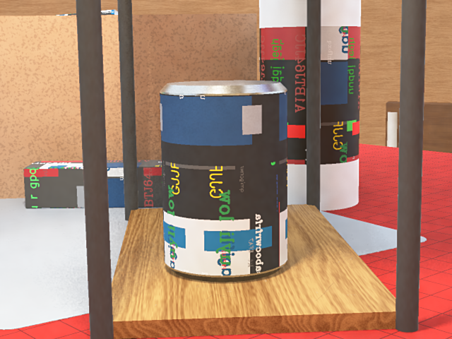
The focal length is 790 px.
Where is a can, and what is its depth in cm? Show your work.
Location: (224, 179)
Opposite edges: (162, 181), (287, 181)
Apparent span = 287 - 162 = 125 px
Real span: about 7.2 cm
Depth = focal length * real span / apparent span = 790 * 7.2 / 125 = 45.5 cm
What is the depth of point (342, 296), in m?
0.415
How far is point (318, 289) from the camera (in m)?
0.427
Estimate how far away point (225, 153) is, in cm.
42.7
